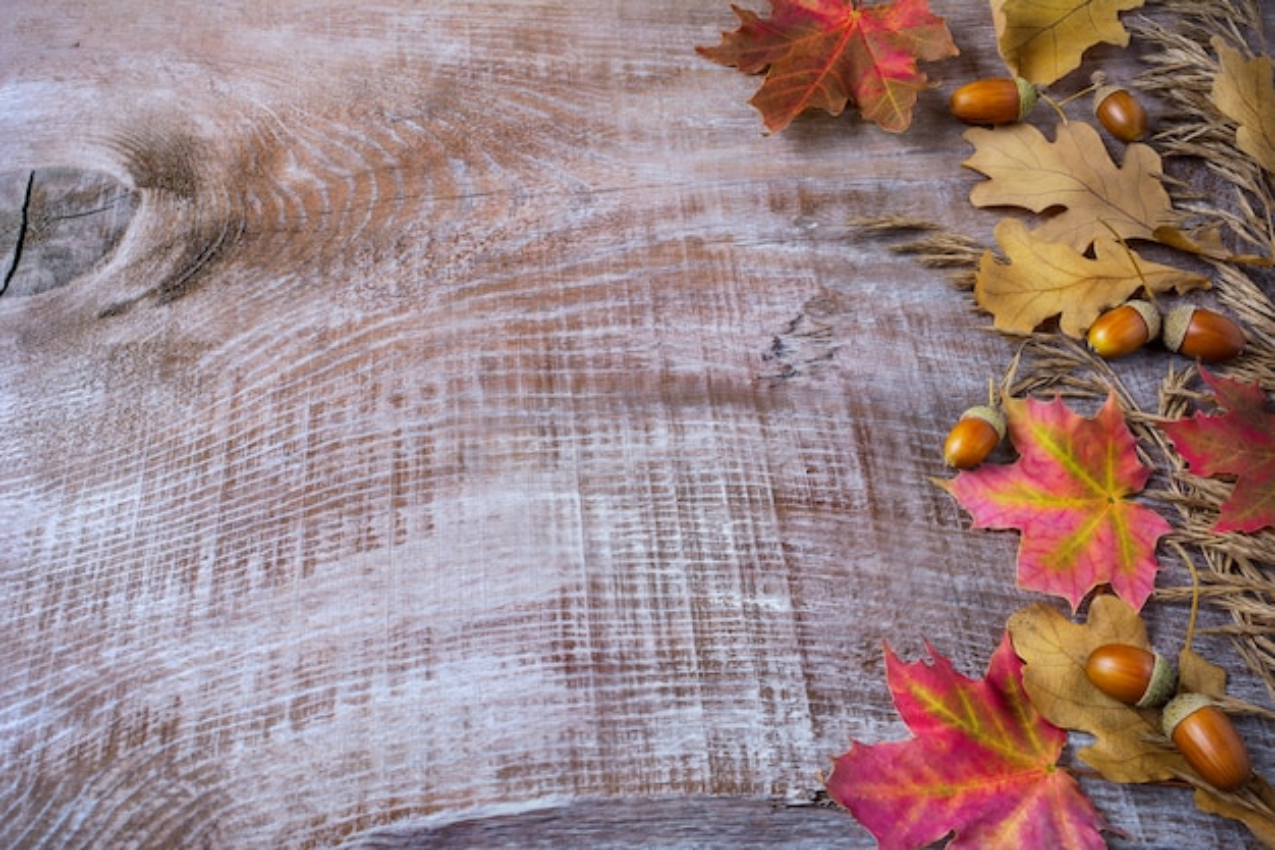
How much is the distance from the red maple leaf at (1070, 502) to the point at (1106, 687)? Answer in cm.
5.9 cm
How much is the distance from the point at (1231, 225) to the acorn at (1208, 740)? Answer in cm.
19.0 cm
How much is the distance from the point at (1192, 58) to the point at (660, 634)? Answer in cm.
29.0 cm
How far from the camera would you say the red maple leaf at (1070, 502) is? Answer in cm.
50.9 cm
